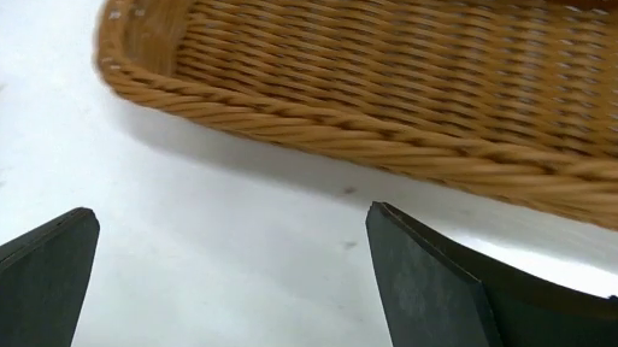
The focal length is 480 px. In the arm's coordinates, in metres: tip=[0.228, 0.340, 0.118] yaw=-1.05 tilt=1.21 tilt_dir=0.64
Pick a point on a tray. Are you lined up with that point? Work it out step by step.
Tray: at (441, 45)
Going straight down, the gripper lands at: (297, 249)
Error right in the image ≈ 0.079 m
Error up in the image ≈ 0.093 m
Image right, in the arm's axes = (cos(yaw), sin(yaw)) = (cos(-1.05), sin(-1.05)) = (0.498, -0.867)
Image up, in the arm's axes = (-sin(yaw), cos(yaw)) = (0.867, 0.498)
Move = error right × image right + error up × image up = 0.079 × (0.498, -0.867) + 0.093 × (0.867, 0.498) = (0.120, -0.022) m
Goal = tip + move = (0.228, 0.340) + (0.120, -0.022) = (0.348, 0.318) m
Length of the move = √(0.120² + (-0.022)²) = 0.122 m
Lined up (within 0.02 m)? 0.122 ≥ 0.02, so no
